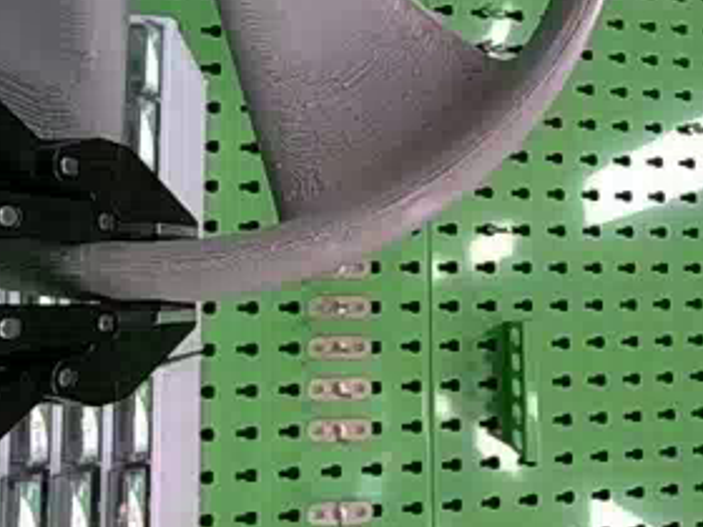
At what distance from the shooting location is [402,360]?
0.648m

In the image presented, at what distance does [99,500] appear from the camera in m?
0.480

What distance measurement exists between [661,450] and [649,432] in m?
0.032

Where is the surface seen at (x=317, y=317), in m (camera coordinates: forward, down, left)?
(0.645, 0.064, 0.038)

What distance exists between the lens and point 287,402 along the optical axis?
63.9 cm

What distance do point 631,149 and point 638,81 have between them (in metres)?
0.096

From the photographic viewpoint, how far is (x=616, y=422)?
653mm

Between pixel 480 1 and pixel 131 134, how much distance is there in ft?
1.522

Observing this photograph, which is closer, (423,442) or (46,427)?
(46,427)

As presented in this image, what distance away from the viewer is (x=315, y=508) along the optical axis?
627 millimetres

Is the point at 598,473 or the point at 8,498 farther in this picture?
the point at 598,473

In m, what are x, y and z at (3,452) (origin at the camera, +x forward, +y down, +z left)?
(0.479, 0.158, 0.287)

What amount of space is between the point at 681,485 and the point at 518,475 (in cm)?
22.4

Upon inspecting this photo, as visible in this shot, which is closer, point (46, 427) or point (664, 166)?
point (46, 427)

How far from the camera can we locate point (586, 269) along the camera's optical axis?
67.3cm

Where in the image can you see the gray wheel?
[380, 209]

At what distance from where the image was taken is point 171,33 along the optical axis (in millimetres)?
543

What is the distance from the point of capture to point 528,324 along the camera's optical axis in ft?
1.940
